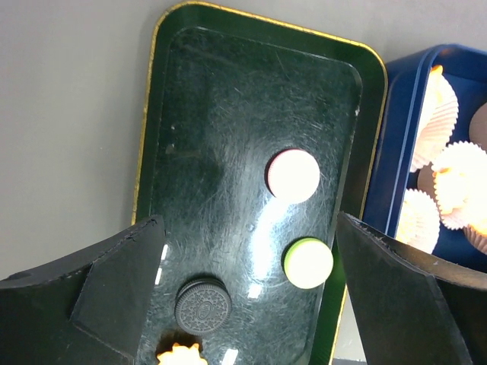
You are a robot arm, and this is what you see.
1. Please report the distance between the lens and the small blue tray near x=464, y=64.
[A] 0.360 meters
[B] 0.240 meters
B
2. I'm aiming for the small blue tray: left or right from here?
[A] left
[B] right
B
